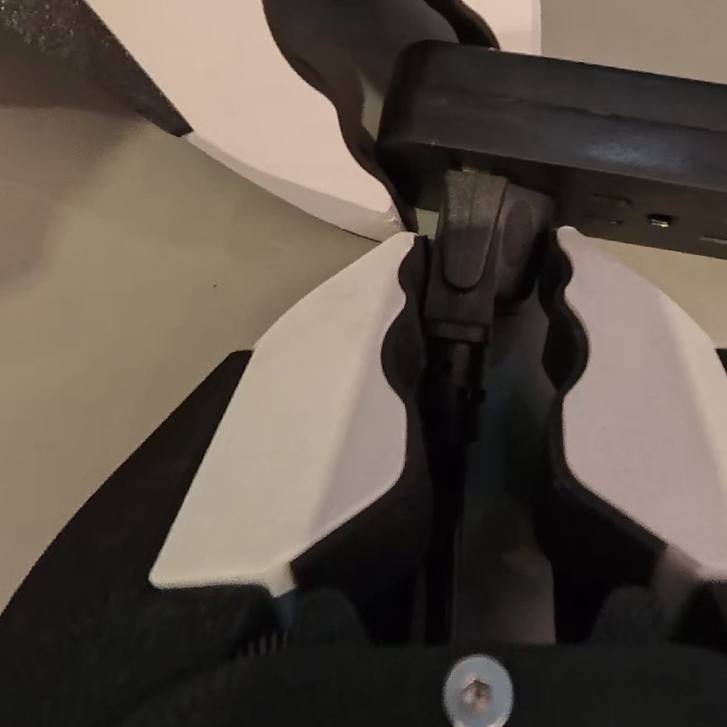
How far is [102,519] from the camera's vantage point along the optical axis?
0.08m

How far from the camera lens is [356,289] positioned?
111 mm

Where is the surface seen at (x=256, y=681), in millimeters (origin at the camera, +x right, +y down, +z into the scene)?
(-8, 26, 59)

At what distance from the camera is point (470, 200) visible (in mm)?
116

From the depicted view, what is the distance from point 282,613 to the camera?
0.07m

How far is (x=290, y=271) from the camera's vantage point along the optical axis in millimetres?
156

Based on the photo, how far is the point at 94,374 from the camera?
0.534 ft

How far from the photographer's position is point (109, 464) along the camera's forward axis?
159mm

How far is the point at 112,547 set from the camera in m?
0.08

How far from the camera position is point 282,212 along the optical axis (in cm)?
15.8
